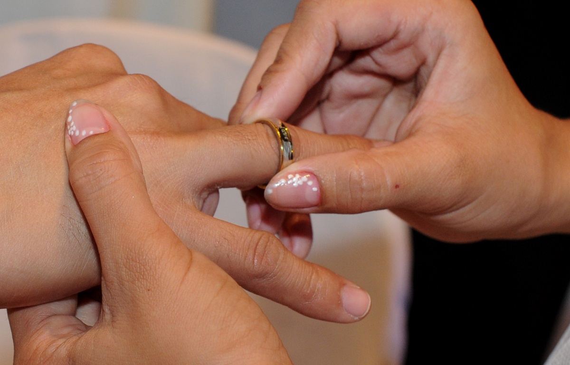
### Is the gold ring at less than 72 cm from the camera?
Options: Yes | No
Yes

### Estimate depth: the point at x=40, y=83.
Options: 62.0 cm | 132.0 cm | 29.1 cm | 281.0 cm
29.1 cm

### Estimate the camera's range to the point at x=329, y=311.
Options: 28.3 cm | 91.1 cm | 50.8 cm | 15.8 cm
28.3 cm

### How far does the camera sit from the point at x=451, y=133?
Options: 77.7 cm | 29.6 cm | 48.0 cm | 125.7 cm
29.6 cm

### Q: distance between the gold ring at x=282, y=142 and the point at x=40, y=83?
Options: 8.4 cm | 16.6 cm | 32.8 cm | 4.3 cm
8.4 cm

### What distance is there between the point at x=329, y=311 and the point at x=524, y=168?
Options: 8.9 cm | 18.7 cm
8.9 cm

